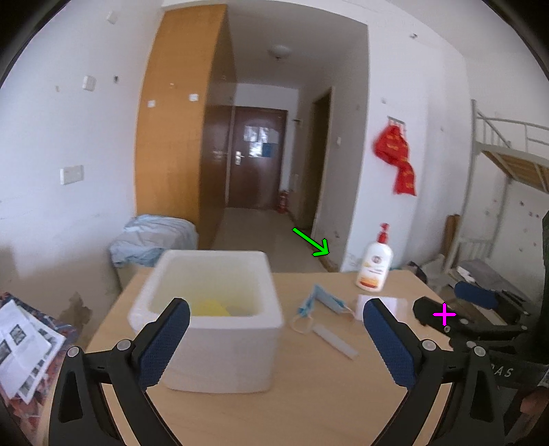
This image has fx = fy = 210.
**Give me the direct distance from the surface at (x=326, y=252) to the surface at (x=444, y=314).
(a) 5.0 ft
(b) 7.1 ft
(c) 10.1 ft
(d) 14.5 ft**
b

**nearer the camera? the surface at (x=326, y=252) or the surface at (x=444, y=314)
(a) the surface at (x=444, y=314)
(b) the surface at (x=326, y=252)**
a

